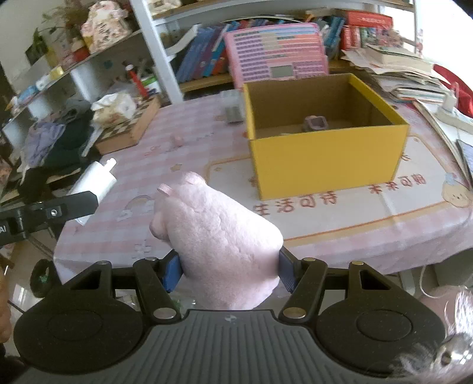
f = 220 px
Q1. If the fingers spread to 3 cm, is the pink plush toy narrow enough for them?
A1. No

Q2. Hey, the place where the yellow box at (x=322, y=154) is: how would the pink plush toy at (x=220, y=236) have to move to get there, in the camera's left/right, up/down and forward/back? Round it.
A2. Right 13 cm, then up 8 cm, then forward 16 cm

